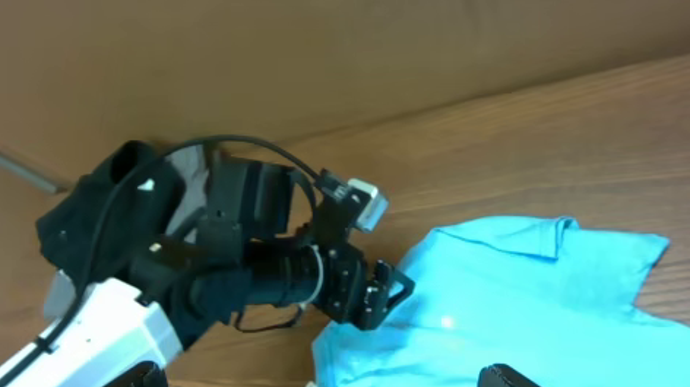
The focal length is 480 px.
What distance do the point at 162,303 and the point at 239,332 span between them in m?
0.341

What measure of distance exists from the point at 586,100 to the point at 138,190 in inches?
24.64

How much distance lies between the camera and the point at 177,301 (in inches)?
12.28

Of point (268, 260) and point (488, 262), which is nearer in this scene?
point (268, 260)

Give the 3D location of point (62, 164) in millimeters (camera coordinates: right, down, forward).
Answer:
(-532, -55, 863)

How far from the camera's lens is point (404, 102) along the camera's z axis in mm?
680

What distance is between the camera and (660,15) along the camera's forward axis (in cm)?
54.3

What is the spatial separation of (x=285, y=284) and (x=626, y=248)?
1.145ft

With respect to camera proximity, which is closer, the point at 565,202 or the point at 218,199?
the point at 218,199

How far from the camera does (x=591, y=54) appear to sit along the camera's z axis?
0.596m

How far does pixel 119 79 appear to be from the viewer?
2.105ft

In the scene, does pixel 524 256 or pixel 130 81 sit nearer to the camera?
pixel 524 256

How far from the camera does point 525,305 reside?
0.502 meters

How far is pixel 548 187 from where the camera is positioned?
559 millimetres

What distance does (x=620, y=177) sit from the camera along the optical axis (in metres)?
0.532

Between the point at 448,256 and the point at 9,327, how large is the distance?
81.4cm

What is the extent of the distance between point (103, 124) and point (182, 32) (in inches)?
10.87

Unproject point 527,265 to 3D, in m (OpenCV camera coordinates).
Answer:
(0.198, 0.079, 0.523)

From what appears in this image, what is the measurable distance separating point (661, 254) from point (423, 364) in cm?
26.1

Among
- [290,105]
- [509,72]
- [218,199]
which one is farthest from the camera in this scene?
[290,105]

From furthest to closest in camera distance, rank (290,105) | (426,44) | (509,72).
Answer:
(290,105)
(509,72)
(426,44)

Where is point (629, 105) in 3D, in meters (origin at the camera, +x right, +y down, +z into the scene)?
(0.331, -0.102, 0.572)

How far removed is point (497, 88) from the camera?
0.651m
